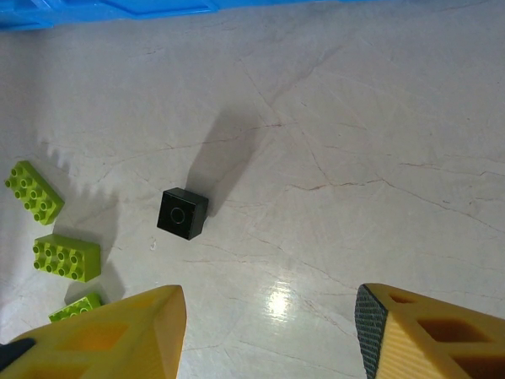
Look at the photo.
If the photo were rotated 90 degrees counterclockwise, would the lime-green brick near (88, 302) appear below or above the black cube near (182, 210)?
below

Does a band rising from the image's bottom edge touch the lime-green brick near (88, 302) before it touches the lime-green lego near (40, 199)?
yes

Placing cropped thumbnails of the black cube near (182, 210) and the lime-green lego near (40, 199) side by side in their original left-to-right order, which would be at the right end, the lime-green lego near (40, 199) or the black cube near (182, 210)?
the black cube

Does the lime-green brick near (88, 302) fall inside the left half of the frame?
yes

